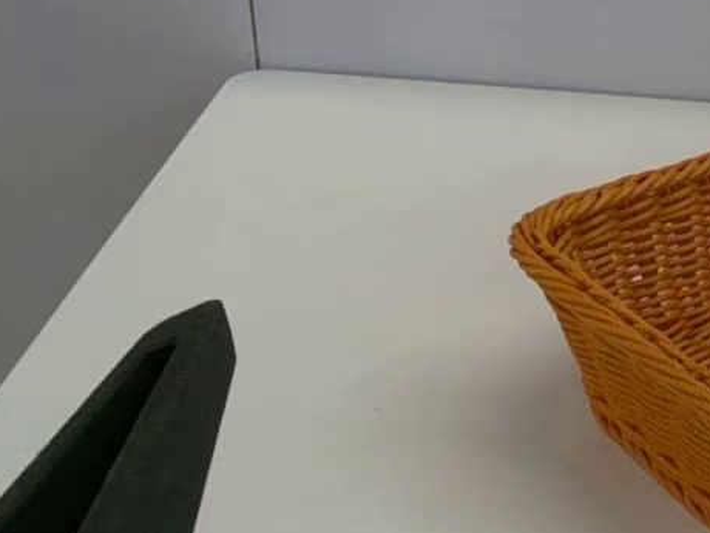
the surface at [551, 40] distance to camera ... 699 mm
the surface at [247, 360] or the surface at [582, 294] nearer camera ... The surface at [582, 294]
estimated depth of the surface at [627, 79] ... 702 mm
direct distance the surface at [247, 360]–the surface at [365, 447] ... 79 mm
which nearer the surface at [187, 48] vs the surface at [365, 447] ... The surface at [365, 447]
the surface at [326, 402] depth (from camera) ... 443 mm
